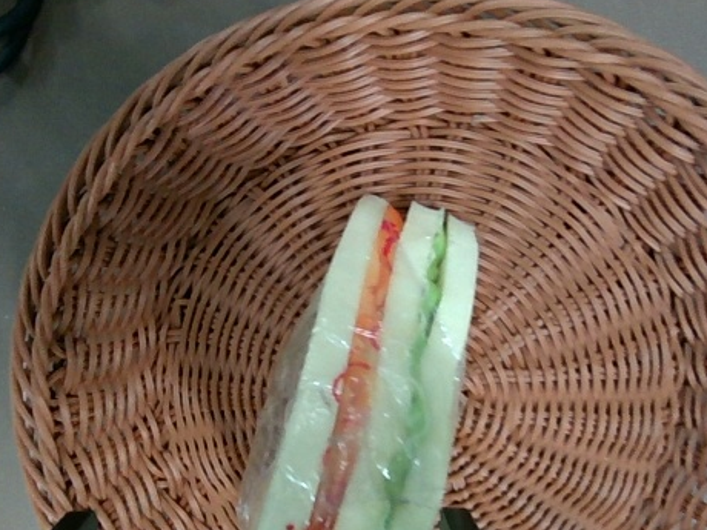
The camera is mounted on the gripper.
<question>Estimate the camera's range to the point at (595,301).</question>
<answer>23.8 centimeters</answer>
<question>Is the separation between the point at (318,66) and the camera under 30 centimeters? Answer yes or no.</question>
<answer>yes</answer>
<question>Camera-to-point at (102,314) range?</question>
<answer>22.5 centimeters</answer>
